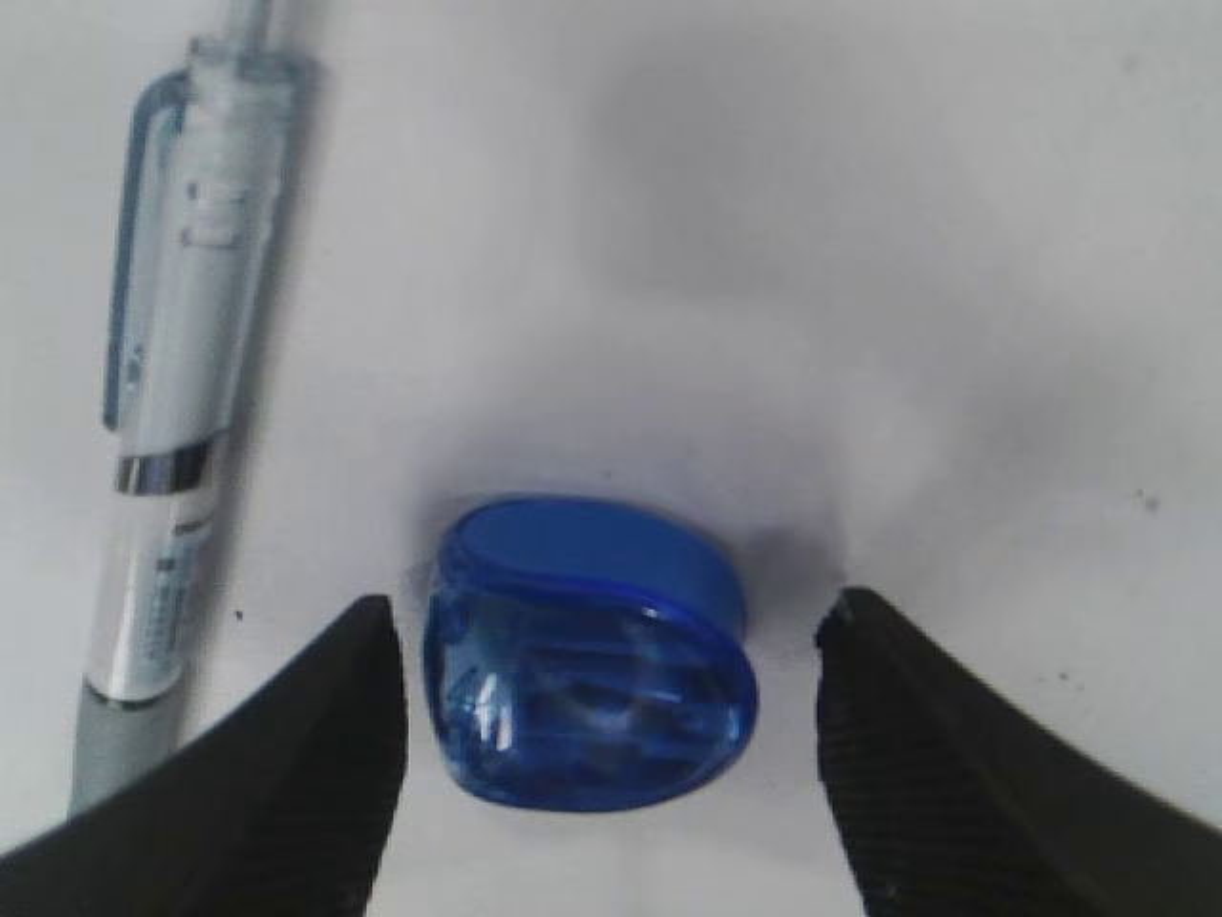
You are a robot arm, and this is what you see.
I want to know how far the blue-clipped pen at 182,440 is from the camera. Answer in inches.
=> 4.2 in
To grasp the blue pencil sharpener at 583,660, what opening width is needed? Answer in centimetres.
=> 3.8 cm
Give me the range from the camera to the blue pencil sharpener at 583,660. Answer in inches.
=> 4.3 in
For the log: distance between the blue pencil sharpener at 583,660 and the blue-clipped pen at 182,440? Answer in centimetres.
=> 5.2 cm
